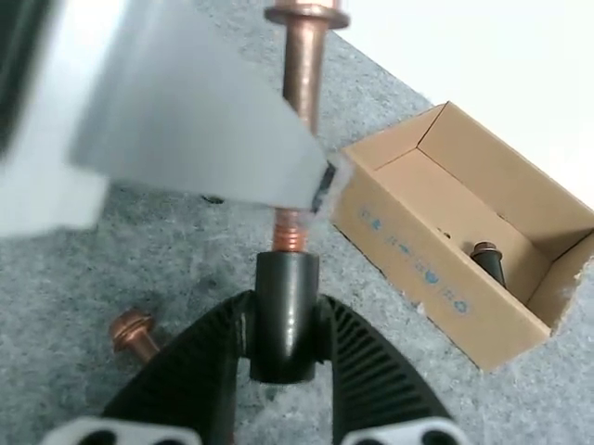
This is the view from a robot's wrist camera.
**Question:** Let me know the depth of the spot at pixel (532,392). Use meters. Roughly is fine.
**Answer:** 0.24

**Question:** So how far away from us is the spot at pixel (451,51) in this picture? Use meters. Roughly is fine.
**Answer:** 0.42

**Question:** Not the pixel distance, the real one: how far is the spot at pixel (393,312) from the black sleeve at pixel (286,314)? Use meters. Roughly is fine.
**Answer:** 0.14

